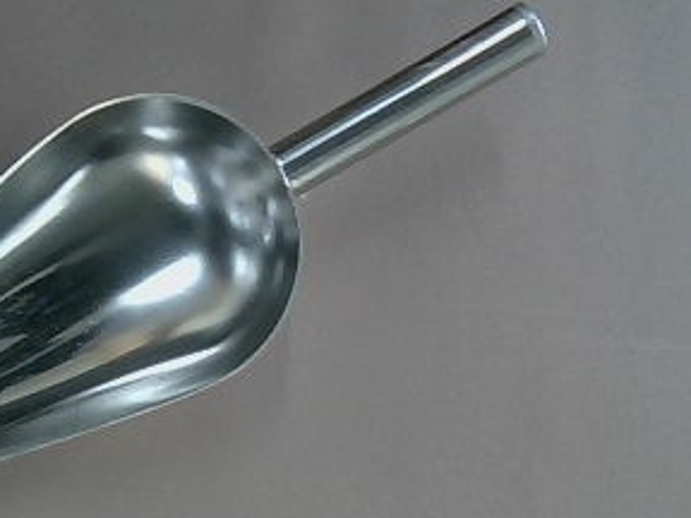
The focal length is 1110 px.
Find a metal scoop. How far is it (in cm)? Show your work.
Position in the image: (109, 286)
Edge pixels: (129, 97), (292, 286)
Span in the image = √((292 - 129)² + (286 - 97)²) = 250 px
True span ≈ 8.0 cm
Depth = focal length × true span / span in the image = 1110 × 8.0 / 250 = 35.5 cm
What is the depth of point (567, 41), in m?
0.410
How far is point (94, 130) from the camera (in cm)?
35.8
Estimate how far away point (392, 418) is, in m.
0.404
